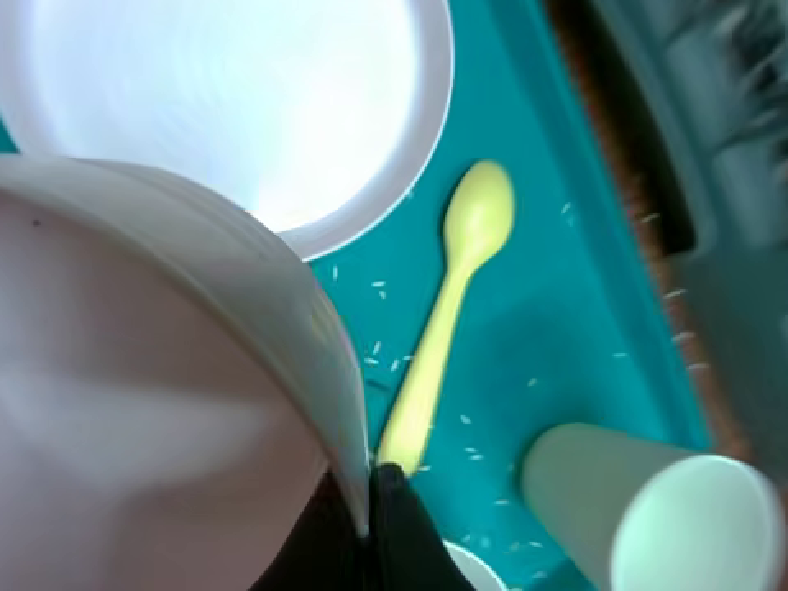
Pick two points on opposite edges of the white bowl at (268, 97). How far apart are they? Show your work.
True span ≈ 17.2 cm
Edges: (9, 129), (440, 129)
Span in pixels = 440 - 9 = 431 px
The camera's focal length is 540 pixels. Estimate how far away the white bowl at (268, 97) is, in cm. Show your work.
Distance = focal length · true span / span in pixels = 540 · 17.2 / 431 = 21.5 cm
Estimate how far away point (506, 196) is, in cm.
25.9
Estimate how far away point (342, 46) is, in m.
0.236
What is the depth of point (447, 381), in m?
0.265
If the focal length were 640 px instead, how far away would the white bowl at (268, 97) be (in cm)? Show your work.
Distance = focal length · true span / span in pixels = 640 · 17.2 / 431 = 25.5 cm
